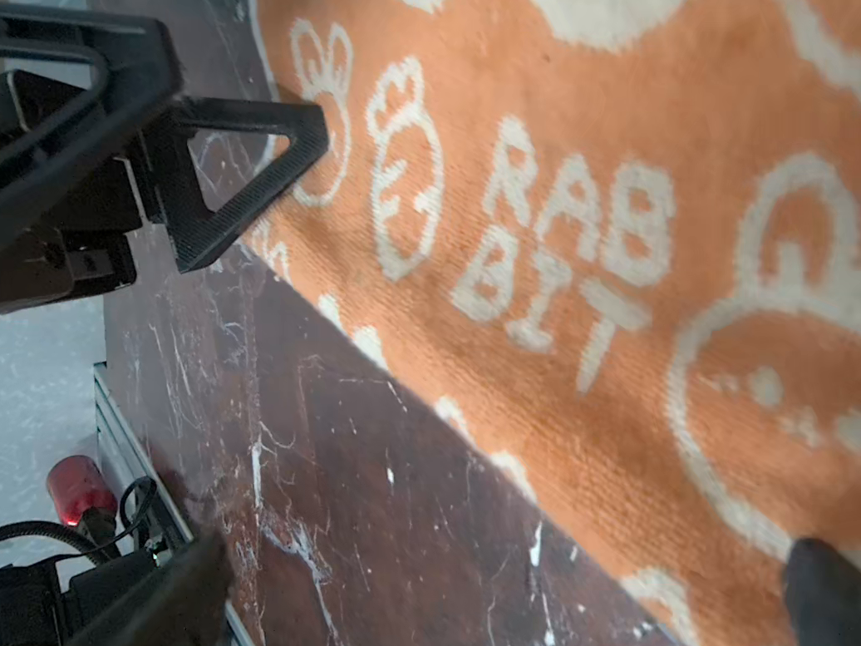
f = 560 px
Up or down, in the image from the gripper's camera, to point the fingers at the orange towel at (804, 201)?
Up.
Identify whether the orange towel is left or right of the gripper in the image.
Right.
Determine the axial distance between the fingertips and the orange towel. Roughly is fine.
3 cm.
